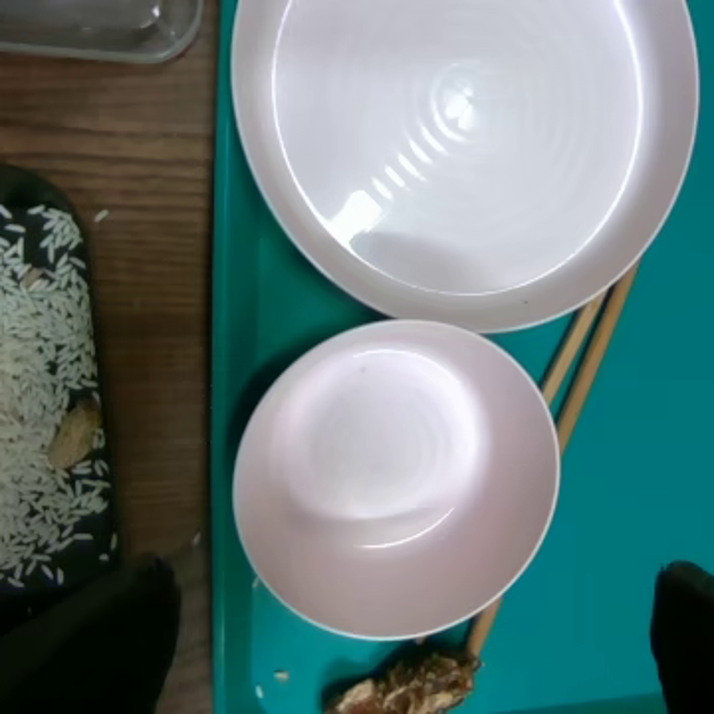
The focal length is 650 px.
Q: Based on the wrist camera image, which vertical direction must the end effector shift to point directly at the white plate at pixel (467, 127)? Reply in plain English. In the picture, up.
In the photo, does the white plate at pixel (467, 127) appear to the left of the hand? no
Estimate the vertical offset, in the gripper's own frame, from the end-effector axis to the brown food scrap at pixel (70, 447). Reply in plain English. The gripper should go 0.065 metres down.
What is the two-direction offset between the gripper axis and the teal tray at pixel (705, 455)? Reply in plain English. It's 0.142 metres right and 0.110 metres down in the gripper's frame.
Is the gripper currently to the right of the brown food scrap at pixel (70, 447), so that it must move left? yes
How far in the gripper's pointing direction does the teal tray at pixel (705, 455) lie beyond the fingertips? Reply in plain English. Roughly 0.194 metres ahead of the tips.
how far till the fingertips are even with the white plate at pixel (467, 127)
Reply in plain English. About 0.204 metres along the axis.
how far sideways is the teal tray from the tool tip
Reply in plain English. It comes to 0.142 metres right.
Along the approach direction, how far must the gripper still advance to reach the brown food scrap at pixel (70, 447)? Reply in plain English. I'd say 0.132 metres.
